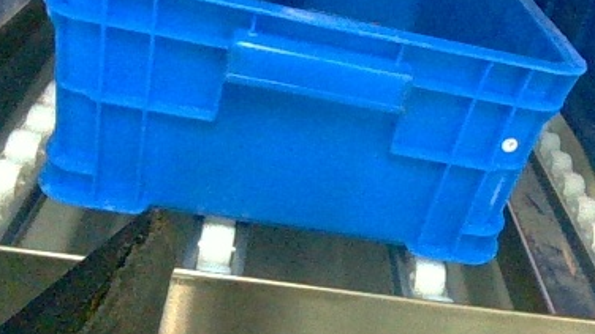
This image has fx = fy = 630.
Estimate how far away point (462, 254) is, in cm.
43.8
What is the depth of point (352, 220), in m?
0.425
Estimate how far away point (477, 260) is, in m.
0.440
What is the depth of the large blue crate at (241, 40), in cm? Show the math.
Physical size ≈ 29.7 cm
Endpoints: (49, 12), (569, 89)
Size in the image = √((569 − 49)² + (89 − 12)²) = 526 px
Depth = focal length × physical size / size in the image = 630 × 29.7 / 526 = 35.6 cm
